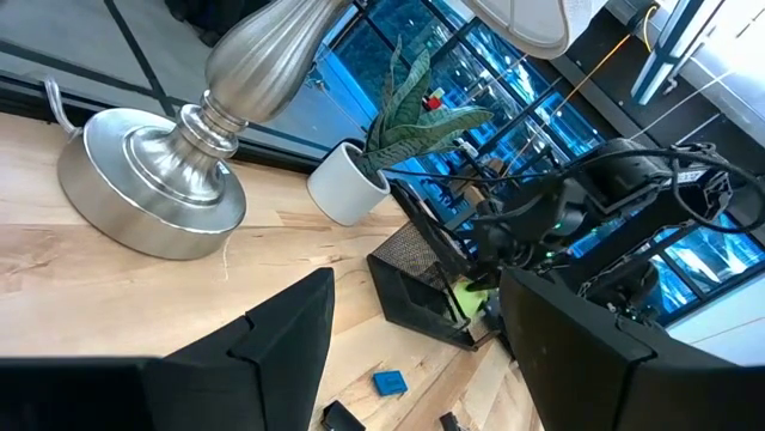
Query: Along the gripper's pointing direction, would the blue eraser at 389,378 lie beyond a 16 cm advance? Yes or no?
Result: yes
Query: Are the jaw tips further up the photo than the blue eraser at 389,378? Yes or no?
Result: yes
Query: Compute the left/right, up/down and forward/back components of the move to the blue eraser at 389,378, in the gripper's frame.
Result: left: 0.7 cm / down: 21.9 cm / forward: 20.5 cm
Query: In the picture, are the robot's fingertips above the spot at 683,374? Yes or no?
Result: yes
